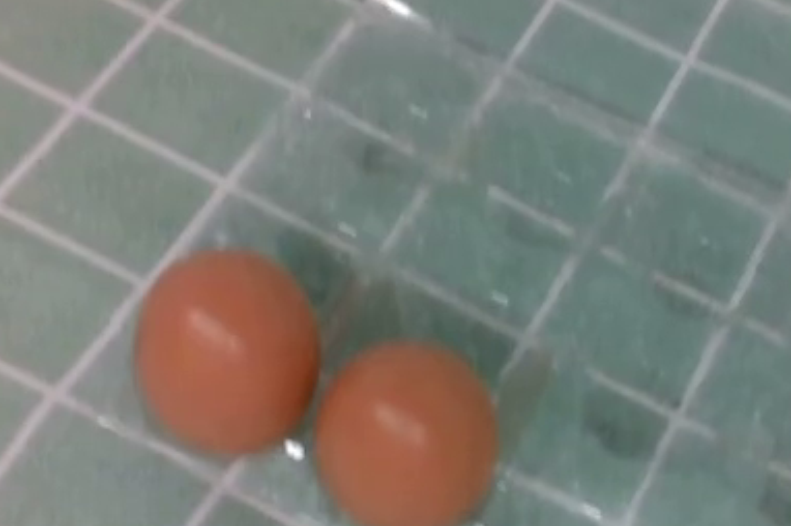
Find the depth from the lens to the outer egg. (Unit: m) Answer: 0.281 metres
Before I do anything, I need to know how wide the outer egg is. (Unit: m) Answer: 0.042 metres
